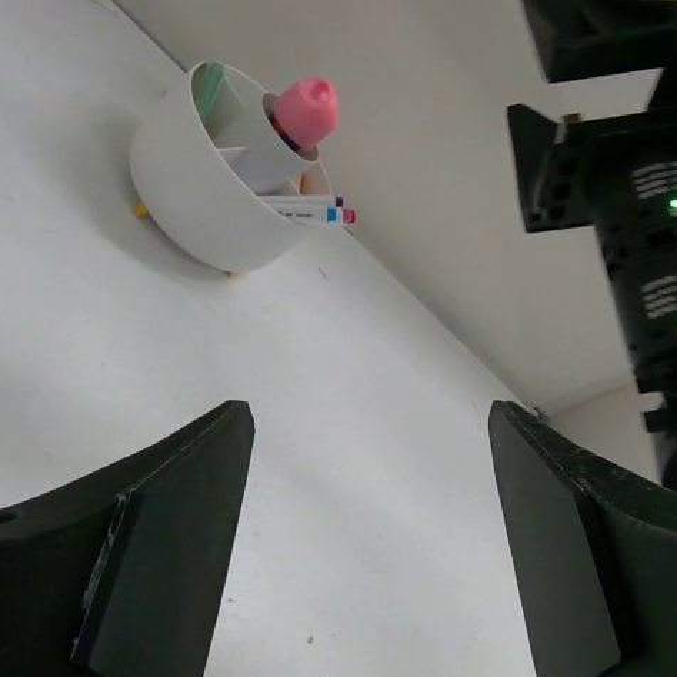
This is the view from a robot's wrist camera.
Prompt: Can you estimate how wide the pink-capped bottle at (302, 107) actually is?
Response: About 0.048m.

